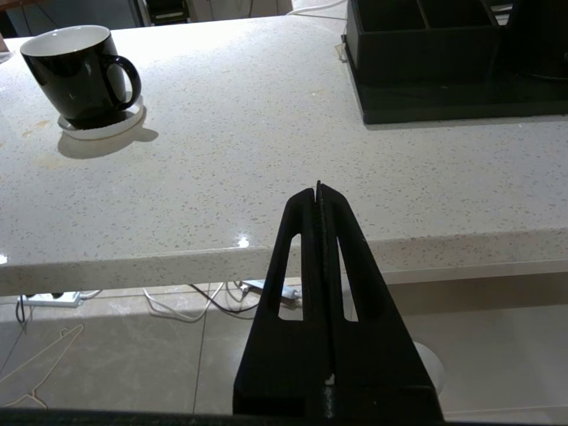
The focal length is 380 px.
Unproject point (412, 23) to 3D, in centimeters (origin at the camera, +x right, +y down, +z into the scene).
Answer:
(16.6, -24.3, 48.8)

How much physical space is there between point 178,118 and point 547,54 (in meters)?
0.437

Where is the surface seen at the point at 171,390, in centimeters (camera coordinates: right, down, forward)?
(-32.0, 50.9, 109.0)

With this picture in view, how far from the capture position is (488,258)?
0.294m

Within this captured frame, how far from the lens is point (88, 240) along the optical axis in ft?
0.989

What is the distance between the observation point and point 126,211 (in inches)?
12.68

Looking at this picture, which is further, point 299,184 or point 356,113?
point 356,113

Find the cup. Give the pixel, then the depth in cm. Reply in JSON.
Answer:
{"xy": [77, 71], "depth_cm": 38.4}

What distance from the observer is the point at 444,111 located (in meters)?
0.395

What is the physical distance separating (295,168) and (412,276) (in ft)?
0.451

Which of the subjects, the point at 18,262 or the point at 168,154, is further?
the point at 168,154

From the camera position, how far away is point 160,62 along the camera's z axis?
0.523 metres

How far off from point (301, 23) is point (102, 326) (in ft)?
3.605

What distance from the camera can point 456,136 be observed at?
14.82 inches

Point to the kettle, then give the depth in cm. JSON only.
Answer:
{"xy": [567, 35], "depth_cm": 42.9}

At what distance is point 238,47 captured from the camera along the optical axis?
542 mm

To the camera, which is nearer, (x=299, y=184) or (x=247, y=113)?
(x=299, y=184)

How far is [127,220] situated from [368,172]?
0.211m

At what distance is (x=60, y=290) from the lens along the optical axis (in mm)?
303
